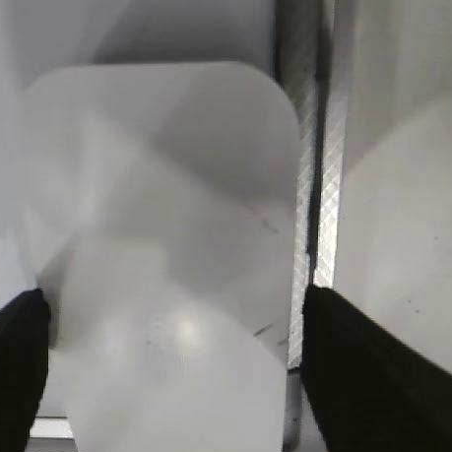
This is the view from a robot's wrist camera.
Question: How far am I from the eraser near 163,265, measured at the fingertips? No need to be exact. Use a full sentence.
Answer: Measured at the fingertips, my distance to the eraser near 163,265 is 0.02 metres.

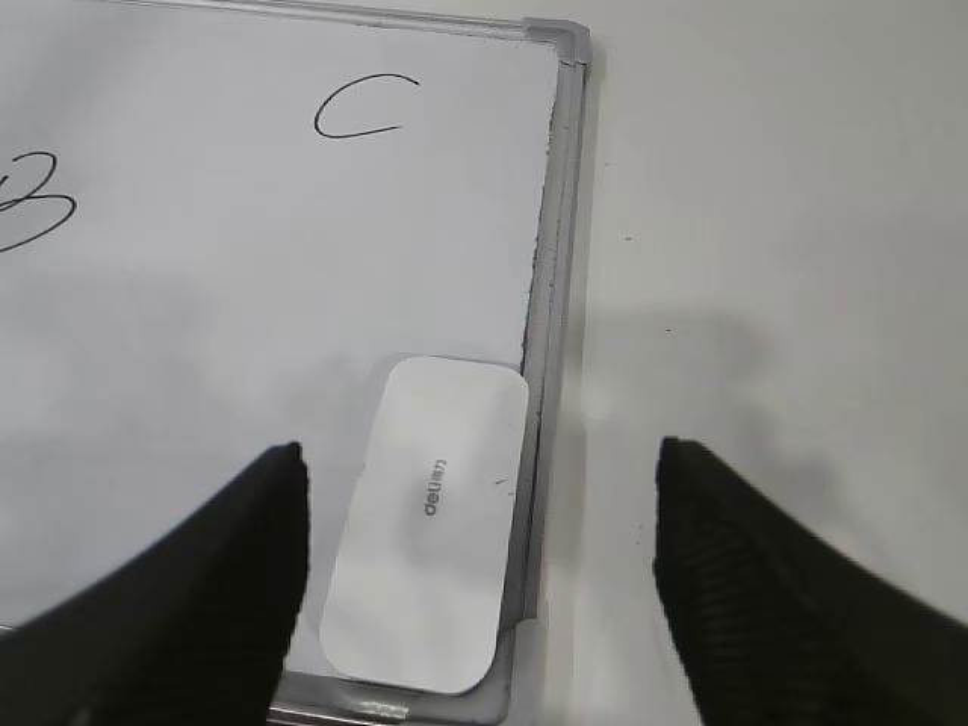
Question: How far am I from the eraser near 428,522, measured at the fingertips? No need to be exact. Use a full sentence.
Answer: Measured at the fingertips, my distance to the eraser near 428,522 is 0.17 metres.

